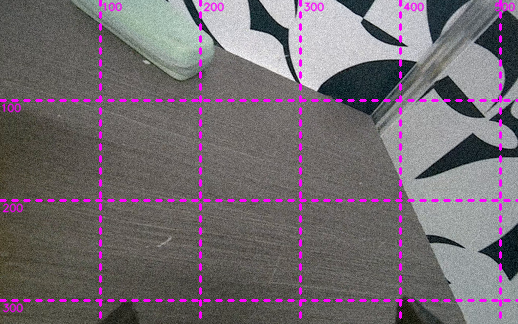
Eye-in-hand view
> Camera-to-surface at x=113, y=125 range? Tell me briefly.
I'd estimate 24.5 cm.
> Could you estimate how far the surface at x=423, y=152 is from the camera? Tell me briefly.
The camera is 45.7 cm from the surface at x=423, y=152.
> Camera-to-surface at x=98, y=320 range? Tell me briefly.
16.2 cm from the camera.
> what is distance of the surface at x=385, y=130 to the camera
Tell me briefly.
Looks like 54.1 cm.
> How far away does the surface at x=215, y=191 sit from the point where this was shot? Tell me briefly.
The surface at x=215, y=191 sits about 24.7 cm away.
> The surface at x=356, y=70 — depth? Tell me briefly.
It's about 48.3 cm away.
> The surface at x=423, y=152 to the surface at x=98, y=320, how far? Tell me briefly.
roughly 49.4 cm
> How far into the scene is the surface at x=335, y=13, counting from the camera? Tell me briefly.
About 41.7 cm from the camera.
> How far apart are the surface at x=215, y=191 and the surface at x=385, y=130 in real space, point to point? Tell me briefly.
It's about 42.9 cm.
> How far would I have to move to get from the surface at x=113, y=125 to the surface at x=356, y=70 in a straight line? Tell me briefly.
Estimated: 41.1 cm.
